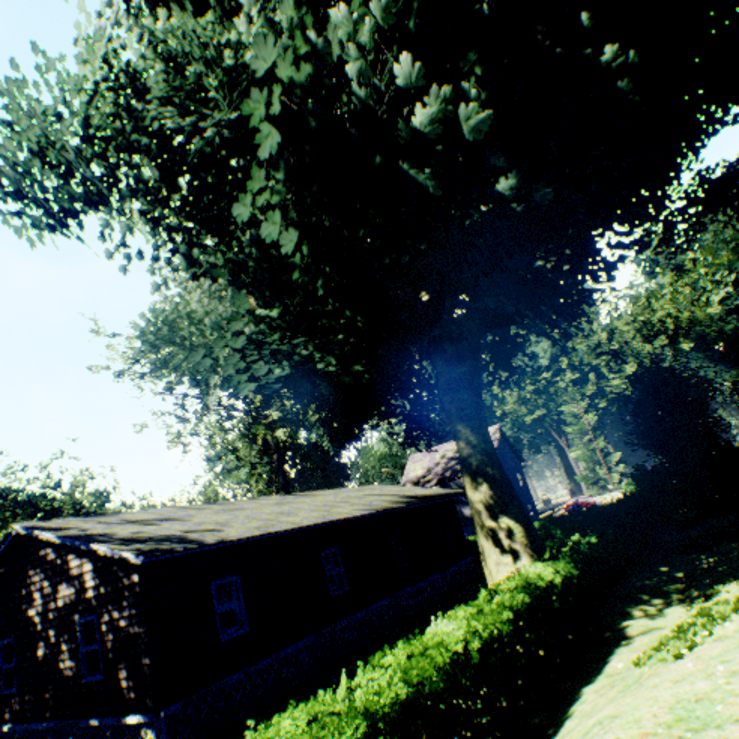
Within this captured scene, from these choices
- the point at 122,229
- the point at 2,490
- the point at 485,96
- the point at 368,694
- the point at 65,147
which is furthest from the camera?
the point at 2,490

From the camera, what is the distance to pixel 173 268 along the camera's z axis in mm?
14198

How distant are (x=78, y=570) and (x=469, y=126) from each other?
14.4 metres

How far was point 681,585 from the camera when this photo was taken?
13.1 metres

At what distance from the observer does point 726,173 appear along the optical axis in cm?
2137

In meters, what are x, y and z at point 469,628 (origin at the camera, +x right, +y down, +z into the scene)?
(1.63, 4.26, 7.64)

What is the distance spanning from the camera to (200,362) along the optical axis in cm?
1473

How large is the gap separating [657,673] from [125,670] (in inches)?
459

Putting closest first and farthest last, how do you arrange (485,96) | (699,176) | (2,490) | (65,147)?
(485,96), (65,147), (699,176), (2,490)

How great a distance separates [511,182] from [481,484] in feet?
35.9

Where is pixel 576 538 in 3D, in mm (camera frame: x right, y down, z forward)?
(6487, 5365, 14967)

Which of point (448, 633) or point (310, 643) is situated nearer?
point (448, 633)

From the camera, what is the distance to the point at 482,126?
642cm

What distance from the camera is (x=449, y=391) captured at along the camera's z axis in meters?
17.2

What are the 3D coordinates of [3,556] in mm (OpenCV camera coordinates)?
(-11839, 6086, 14886)

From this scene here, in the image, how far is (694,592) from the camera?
38.8 feet

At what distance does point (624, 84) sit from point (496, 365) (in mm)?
16934

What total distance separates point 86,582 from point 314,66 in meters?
13.5

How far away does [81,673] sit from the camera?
39.9 ft

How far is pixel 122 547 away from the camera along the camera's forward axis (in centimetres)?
1128

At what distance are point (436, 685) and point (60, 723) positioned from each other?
1223 cm

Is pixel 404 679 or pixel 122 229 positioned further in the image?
pixel 122 229

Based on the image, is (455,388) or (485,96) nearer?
(485,96)
